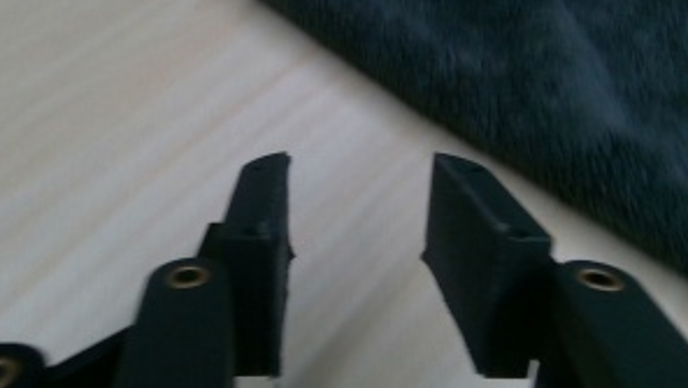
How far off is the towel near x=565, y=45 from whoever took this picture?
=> 7.2 inches
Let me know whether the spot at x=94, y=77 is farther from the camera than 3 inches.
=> yes
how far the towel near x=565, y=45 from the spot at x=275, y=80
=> 4.2 inches
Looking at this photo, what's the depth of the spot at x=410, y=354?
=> 5.5 inches
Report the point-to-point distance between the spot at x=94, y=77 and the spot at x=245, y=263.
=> 5.5 inches
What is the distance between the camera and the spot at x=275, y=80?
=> 7.2 inches
